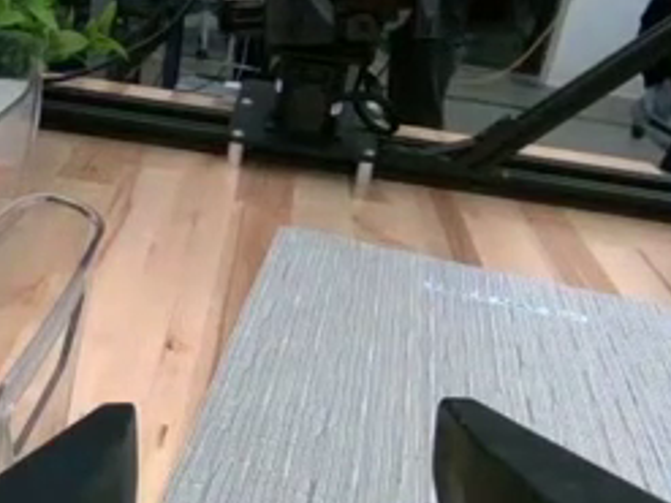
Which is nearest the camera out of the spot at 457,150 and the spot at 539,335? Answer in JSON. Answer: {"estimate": "spot at 539,335"}
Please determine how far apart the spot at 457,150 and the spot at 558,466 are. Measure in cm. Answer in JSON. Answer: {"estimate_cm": 69.8}
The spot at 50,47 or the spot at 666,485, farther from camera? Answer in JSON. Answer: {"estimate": "spot at 50,47"}
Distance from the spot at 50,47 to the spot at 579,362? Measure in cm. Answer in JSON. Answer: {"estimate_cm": 40.0}
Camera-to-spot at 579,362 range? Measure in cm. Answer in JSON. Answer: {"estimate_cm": 51.8}
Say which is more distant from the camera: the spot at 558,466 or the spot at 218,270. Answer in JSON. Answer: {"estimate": "spot at 218,270"}
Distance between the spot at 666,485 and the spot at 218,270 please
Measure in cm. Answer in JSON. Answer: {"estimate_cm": 26.6}
